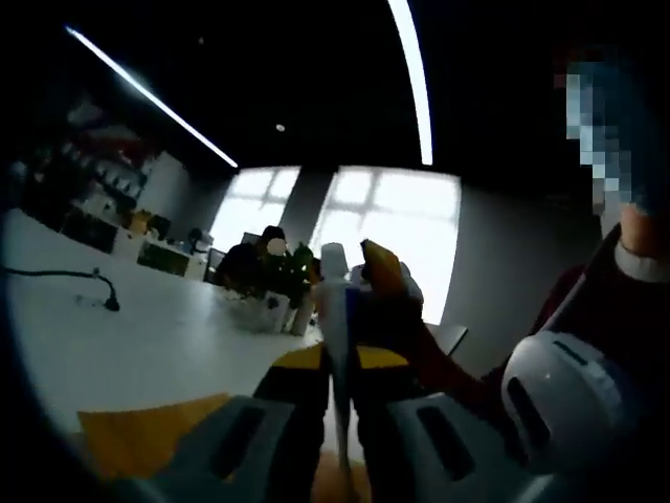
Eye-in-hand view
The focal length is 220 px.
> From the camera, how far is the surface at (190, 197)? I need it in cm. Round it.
Roughly 448 cm.
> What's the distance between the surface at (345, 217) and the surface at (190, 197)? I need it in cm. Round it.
Roughly 427 cm.
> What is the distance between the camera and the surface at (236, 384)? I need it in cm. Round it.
Roughly 29 cm.
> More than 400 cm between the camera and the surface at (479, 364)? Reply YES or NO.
NO.
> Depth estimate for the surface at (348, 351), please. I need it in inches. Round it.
Roughly 4 in.
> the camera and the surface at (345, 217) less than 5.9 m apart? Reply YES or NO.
YES.
